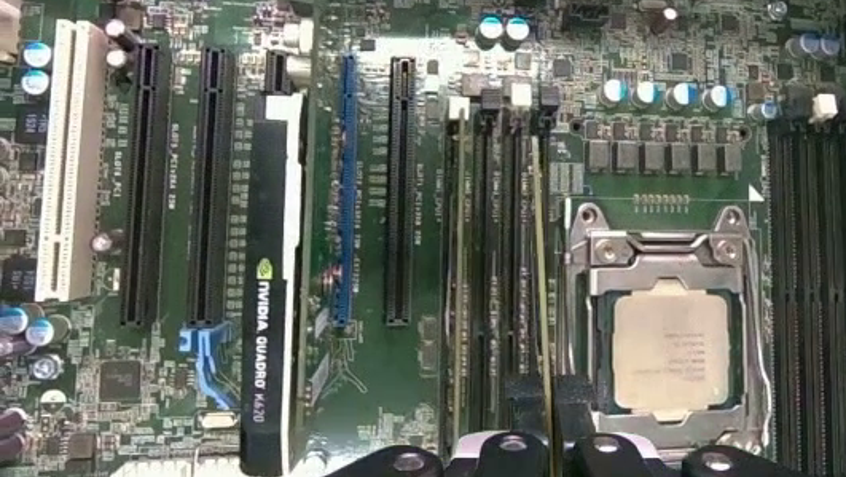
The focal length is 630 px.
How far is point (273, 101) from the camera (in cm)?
15.6
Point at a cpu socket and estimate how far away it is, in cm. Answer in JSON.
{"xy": [669, 327], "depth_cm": 22.3}
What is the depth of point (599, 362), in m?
0.222
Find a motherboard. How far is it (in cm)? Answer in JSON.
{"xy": [209, 8], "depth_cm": 21.4}
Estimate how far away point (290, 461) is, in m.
0.146
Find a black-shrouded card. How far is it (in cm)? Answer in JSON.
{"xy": [273, 279], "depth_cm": 14.4}
